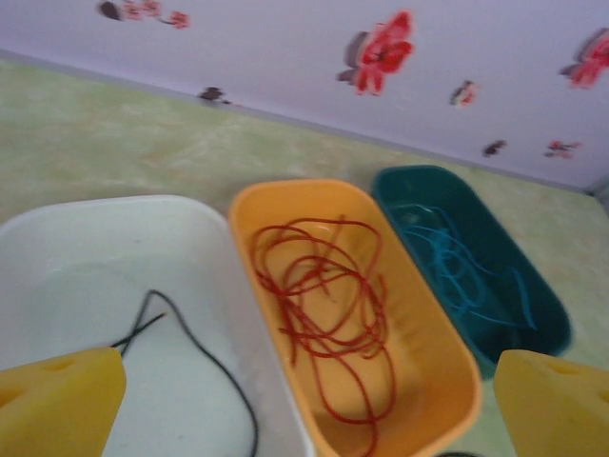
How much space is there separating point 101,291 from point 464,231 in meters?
0.41

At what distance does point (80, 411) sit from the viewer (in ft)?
0.24

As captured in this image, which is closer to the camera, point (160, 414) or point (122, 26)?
point (160, 414)

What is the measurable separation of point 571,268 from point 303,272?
44.9cm

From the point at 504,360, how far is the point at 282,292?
25.3cm

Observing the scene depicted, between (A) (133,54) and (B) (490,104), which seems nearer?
(A) (133,54)

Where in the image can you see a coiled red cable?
(319,286)

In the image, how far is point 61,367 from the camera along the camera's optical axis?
0.07 metres

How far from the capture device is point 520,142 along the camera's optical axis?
25.69 inches

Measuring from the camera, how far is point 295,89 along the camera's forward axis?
52.0 cm

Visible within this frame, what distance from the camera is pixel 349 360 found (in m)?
0.34

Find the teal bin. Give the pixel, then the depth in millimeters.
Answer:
(533, 319), 412 millimeters

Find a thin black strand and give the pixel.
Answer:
(205, 354)

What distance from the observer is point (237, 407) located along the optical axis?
28.1 centimetres

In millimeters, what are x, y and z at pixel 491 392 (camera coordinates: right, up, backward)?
(190, -167, -377)

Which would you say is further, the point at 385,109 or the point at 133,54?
the point at 385,109

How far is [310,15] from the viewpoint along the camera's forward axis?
0.45m

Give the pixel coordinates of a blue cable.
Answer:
[457, 271]

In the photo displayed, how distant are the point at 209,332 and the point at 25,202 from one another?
0.642 feet

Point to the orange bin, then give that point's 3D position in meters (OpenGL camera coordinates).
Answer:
(433,352), at (0.116, -0.112, -0.335)

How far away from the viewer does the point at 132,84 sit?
0.47 m

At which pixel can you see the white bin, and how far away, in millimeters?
[76,276], 292 millimeters

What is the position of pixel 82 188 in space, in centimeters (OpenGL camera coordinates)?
(-20.7, 3.6, -34.6)
